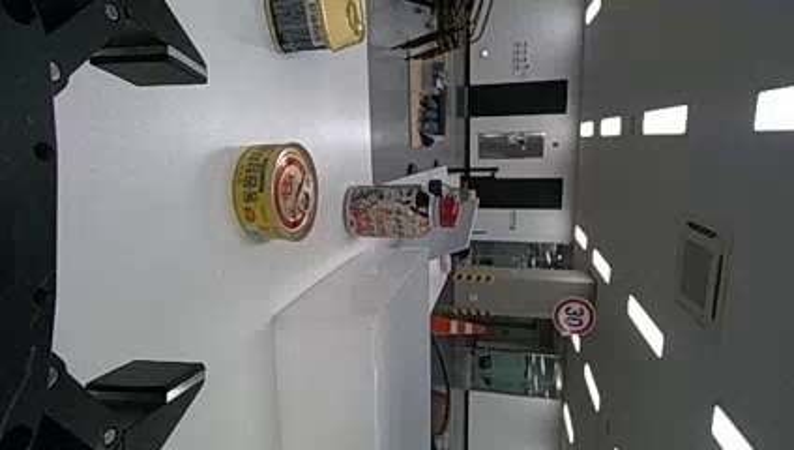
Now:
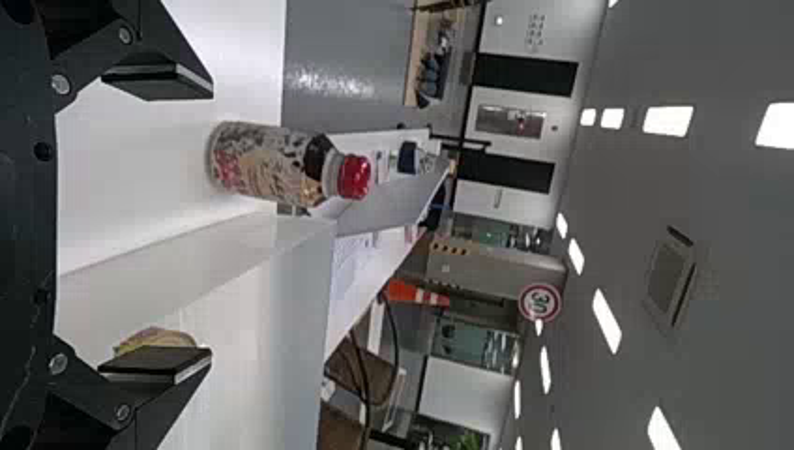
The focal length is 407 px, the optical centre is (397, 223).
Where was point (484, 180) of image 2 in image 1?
[495, 206]
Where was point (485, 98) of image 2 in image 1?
[484, 127]
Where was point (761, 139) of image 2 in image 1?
[758, 125]
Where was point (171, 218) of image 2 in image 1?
[332, 258]
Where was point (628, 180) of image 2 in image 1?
[638, 183]
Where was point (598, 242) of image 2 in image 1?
[621, 249]
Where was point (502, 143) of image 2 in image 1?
[508, 166]
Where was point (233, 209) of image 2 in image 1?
[356, 249]
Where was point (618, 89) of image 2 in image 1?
[612, 97]
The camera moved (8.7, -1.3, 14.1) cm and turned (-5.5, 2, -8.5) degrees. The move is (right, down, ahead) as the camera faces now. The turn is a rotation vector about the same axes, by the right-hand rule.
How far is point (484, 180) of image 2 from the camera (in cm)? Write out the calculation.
Match in image 1: (495, 206)
Lens distortion: small
Without the rotation = (495, 206) rotated by (5.5, -2, 8.5) degrees = (485, 181)
Shift in x = 485 - 484 = 1 px, too small to triangulate
Estimated depth ≈ 1035.2 cm
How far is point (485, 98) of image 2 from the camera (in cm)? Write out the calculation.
Match in image 1: (484, 127)
Lens distortion: small
Without the rotation = (484, 127) rotated by (5.5, -2, 8.5) degrees = (488, 99)
Shift in x = 488 - 485 = 3 px, too small to triangulate
Estimated depth ≈ 985.9 cm
